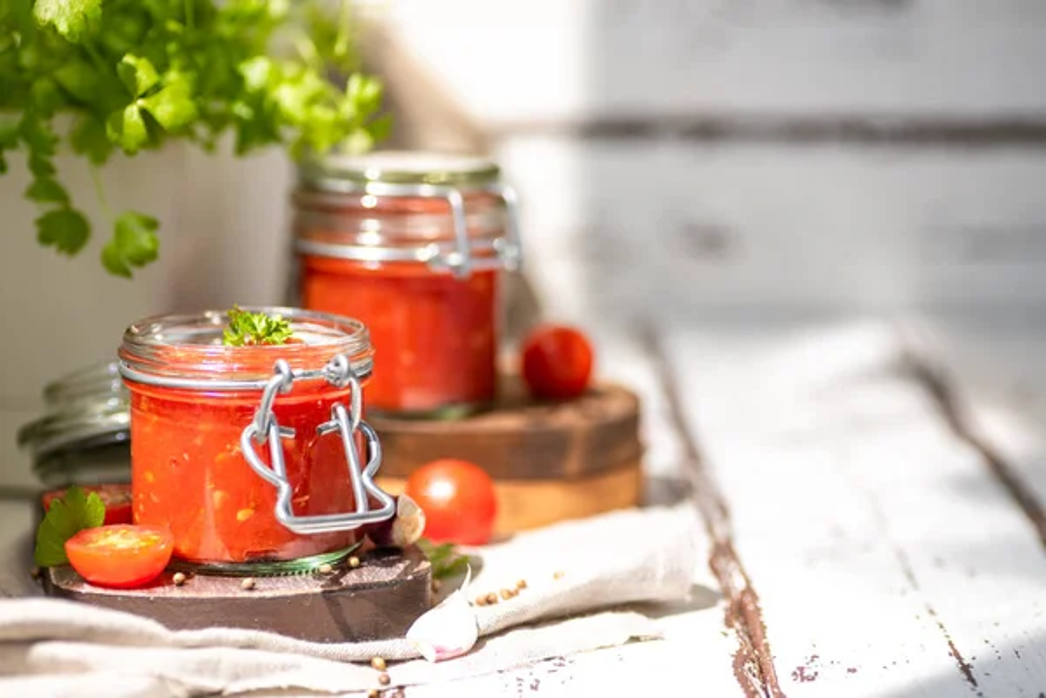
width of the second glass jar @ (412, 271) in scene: 9.1 cm
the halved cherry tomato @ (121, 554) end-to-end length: 3.4 cm
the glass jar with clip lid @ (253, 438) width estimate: 9.8 cm
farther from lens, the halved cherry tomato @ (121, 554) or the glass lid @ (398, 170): the glass lid
